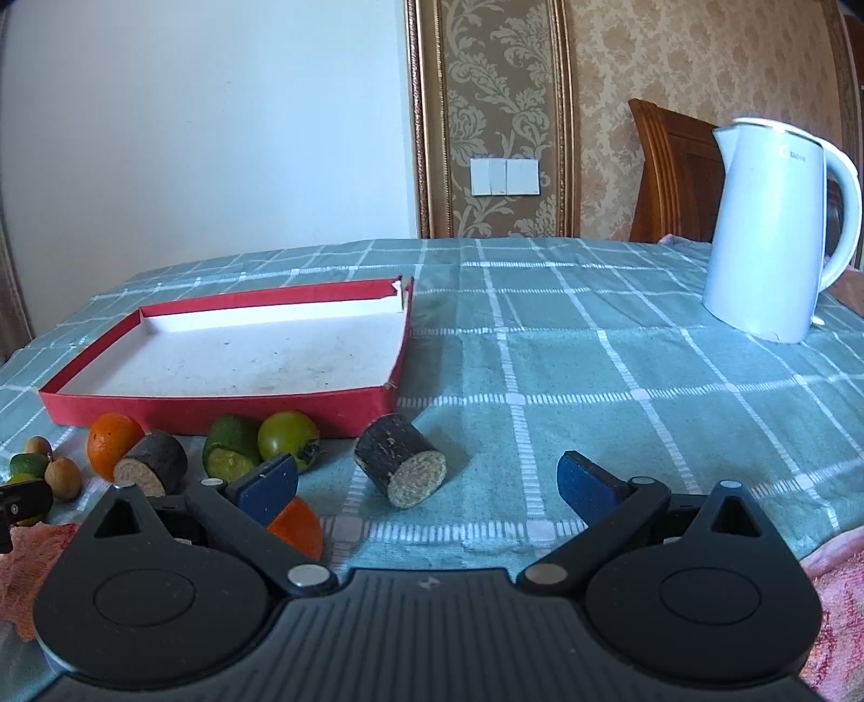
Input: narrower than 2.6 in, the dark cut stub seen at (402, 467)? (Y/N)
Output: Y.
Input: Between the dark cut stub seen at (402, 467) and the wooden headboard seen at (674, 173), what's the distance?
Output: 112.2 cm.
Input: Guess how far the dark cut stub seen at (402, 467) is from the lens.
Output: 17.0 cm.
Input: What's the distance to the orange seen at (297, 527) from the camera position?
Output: 14.1 cm.
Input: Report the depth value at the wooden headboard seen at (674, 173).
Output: 86.6 cm.
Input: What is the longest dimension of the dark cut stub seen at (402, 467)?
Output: 4.4 cm.
